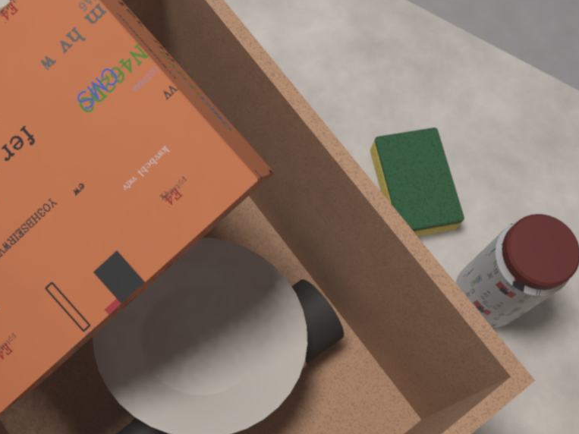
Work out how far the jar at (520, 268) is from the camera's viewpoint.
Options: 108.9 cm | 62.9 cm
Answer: 62.9 cm
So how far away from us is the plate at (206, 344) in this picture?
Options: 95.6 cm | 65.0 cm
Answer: 65.0 cm
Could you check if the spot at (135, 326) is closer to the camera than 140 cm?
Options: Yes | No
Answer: Yes
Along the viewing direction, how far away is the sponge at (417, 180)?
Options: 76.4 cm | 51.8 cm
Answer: 76.4 cm
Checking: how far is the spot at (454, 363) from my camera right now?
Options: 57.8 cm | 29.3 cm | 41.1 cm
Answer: 57.8 cm
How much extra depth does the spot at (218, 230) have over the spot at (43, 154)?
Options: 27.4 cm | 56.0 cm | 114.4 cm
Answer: 27.4 cm
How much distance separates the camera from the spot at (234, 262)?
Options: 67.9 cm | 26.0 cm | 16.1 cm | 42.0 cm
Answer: 67.9 cm
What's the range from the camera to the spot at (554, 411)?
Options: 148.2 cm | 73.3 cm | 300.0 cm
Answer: 73.3 cm
